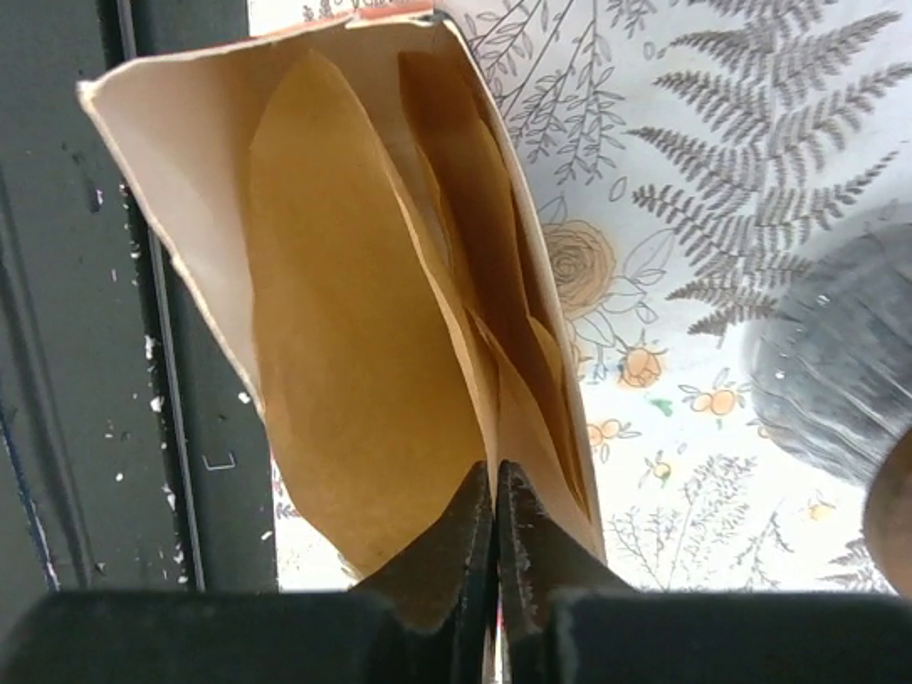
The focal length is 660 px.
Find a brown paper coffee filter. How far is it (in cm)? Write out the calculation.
Location: (370, 417)
Opposite edges: (256, 341), (427, 282)
Size in pixels = sqrt((427 - 256)**2 + (341 - 282)**2) = 181 px
Real size ~ 3.4 cm
Distance = focal length * real size / size in pixels = 660 * 3.4 / 181 = 12.4 cm
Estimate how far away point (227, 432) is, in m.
0.28
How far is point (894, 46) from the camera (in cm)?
22.4
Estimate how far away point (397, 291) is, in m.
0.13
